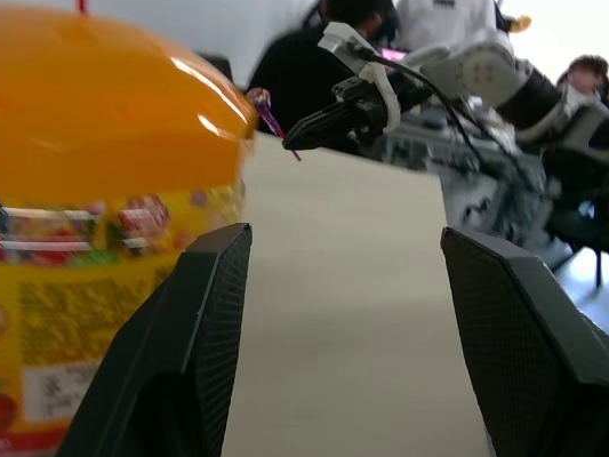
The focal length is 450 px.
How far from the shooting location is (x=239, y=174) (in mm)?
158

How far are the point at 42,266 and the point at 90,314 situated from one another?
0.02m

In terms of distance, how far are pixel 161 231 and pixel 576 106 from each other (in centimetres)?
43.8

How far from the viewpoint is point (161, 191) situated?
0.446 ft

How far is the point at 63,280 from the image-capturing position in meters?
0.14

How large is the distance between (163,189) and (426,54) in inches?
14.97

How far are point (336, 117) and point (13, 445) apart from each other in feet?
1.12

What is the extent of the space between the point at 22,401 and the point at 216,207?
0.297ft

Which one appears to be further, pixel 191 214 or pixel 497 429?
pixel 191 214

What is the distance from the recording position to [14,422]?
0.508ft

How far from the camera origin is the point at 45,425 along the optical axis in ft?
0.52

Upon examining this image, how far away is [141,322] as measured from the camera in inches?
2.62

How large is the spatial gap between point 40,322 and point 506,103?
43.1 centimetres

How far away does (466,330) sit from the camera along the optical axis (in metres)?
0.09

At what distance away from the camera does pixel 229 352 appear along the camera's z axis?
77 mm

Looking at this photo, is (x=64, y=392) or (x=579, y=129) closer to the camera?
(x=64, y=392)

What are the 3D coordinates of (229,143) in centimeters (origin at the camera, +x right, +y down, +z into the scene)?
(-2.5, -2.8, 14.8)

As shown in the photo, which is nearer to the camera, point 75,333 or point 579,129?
point 75,333

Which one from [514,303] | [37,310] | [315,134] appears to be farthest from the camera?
[315,134]

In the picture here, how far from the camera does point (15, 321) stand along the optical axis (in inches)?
5.47

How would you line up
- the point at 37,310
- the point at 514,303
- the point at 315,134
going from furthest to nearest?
the point at 315,134
the point at 37,310
the point at 514,303

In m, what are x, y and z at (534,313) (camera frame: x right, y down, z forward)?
(0.033, 0.012, 0.064)

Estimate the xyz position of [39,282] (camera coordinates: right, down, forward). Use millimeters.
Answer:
(-78, 16, 134)
